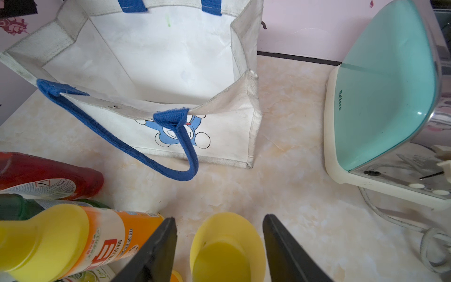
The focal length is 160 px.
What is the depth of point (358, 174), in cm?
26.8
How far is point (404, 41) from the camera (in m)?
0.203
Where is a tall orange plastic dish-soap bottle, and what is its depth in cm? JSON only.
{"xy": [72, 238], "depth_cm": 12.7}
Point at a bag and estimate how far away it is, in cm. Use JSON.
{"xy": [146, 65], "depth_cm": 35.3}
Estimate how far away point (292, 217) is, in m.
0.290
